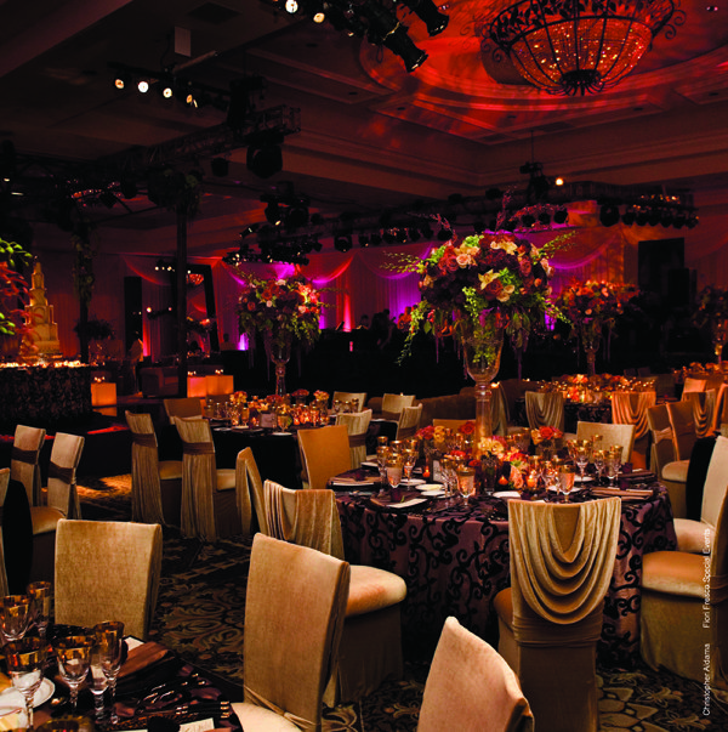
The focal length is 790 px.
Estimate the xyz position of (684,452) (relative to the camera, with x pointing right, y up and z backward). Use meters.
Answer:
(2.38, -0.64, -5.86)

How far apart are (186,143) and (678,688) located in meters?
7.41

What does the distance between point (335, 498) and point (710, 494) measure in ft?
6.27

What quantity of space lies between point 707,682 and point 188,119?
7911 millimetres

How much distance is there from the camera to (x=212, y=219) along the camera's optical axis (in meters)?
18.7

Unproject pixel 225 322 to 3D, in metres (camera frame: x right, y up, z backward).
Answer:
(-4.04, 1.27, -22.98)

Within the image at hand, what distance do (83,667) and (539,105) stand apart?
9693 mm

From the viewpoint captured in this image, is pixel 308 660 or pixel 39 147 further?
pixel 39 147

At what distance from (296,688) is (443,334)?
2.33m

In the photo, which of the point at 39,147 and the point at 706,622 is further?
the point at 39,147

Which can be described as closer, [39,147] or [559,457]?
[559,457]

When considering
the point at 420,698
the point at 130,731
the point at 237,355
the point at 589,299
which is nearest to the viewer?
the point at 130,731

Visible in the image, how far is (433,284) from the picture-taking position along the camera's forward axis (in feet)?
13.0

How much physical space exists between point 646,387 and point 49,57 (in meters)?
5.99

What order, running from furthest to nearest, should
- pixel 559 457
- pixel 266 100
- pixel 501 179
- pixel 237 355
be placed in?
pixel 237 355
pixel 501 179
pixel 266 100
pixel 559 457

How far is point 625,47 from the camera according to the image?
503cm

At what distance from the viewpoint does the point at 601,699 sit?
3188 millimetres

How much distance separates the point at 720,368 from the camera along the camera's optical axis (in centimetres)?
974

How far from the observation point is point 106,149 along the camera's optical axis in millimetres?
9711

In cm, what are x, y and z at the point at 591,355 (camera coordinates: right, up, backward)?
(230, 11, -800)

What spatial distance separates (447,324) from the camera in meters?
4.12

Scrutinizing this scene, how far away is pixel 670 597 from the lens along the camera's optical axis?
3.29m

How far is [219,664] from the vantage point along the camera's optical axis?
3.65 m
